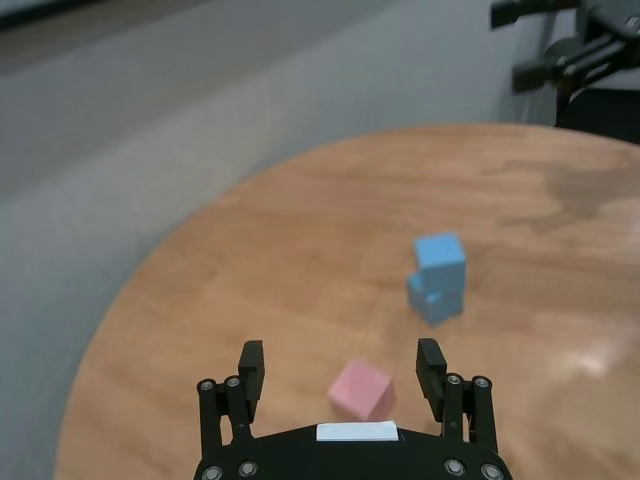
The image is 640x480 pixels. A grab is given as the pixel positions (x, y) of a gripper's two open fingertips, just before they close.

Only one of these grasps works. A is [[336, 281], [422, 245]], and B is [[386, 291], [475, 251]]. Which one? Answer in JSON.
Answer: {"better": "B", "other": "misses"}

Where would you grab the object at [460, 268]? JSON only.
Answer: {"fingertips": [[401, 281], [480, 280]]}

